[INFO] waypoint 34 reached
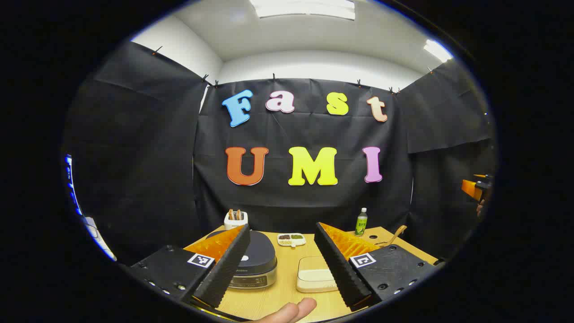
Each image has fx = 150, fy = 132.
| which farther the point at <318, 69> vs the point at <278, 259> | point at <318, 69> |
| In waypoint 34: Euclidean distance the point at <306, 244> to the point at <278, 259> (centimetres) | 20.3 |
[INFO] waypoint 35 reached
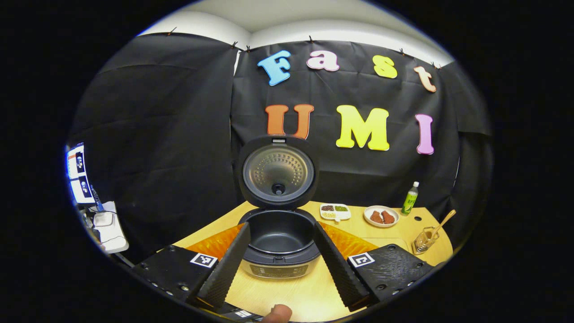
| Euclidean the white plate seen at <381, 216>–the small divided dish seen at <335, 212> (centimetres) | 24.2 |
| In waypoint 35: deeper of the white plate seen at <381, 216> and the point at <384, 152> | point at <384, 152> |
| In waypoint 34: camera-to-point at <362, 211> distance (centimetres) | 68.3 |
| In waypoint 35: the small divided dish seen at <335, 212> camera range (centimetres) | 63.0 |
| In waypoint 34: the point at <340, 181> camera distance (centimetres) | 90.2 |
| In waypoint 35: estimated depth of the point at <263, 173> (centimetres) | 38.5 |
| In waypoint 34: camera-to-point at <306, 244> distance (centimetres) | 62.2 |
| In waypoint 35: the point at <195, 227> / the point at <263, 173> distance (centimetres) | 88.2 |
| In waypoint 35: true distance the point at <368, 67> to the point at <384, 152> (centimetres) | 67.0 |
